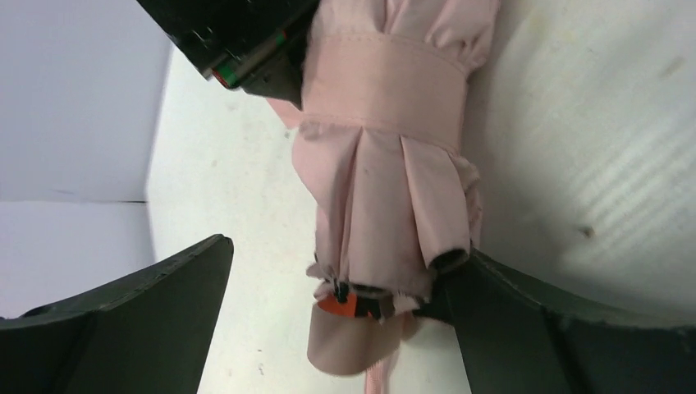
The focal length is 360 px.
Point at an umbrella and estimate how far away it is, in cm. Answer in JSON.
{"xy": [397, 51], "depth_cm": 11.6}
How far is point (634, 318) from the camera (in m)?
0.064
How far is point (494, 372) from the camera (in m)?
0.095
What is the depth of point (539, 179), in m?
0.122
